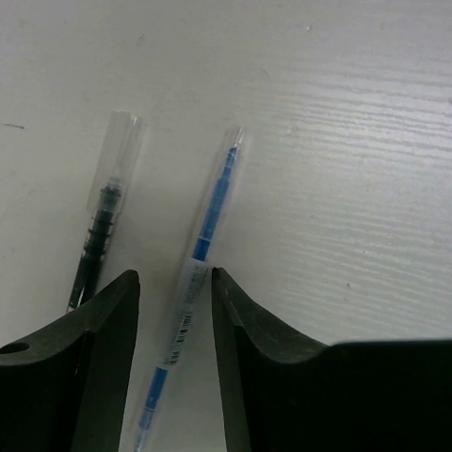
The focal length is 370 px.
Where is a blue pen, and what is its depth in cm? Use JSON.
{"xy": [193, 272], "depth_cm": 15.2}
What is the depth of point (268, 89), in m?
0.14
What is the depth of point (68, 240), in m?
0.16
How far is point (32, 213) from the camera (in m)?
0.16
